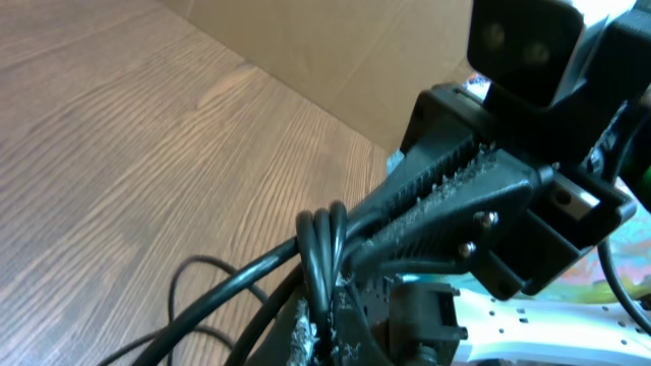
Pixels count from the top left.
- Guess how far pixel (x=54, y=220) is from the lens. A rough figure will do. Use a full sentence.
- The camera is separated from pixel (x=54, y=220) by 0.36 meters.
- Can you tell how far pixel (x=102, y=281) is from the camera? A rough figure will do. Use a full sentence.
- The camera sees pixel (x=102, y=281) at a depth of 0.34 meters.
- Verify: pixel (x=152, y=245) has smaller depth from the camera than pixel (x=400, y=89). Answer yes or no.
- Yes
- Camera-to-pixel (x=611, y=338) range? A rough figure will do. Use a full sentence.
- From the viewpoint of this photo, pixel (x=611, y=338) is 0.32 meters away.
